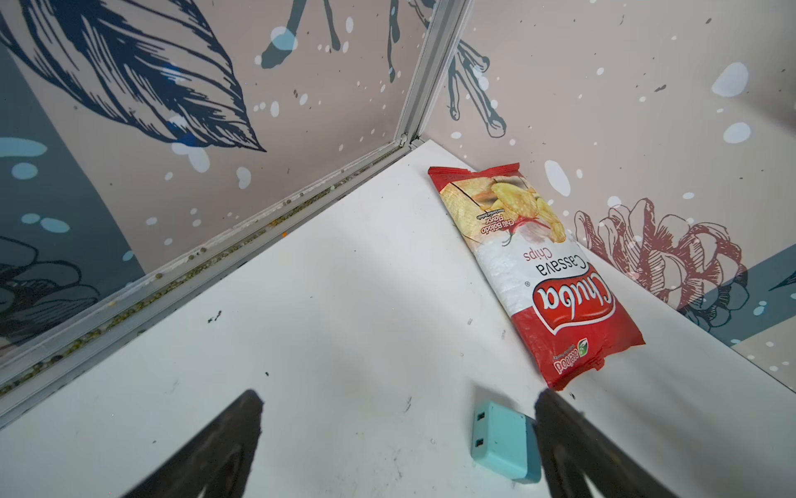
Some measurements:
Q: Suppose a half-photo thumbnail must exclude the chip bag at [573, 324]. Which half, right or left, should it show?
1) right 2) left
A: 2
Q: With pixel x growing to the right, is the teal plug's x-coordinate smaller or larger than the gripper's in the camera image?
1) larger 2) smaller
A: 1
